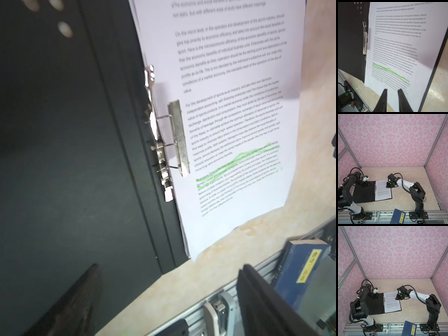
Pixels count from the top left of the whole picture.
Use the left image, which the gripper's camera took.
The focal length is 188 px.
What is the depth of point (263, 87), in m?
0.231
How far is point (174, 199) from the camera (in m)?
0.226
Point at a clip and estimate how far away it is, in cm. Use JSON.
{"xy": [178, 136], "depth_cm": 19.5}
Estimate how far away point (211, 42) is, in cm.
18.5
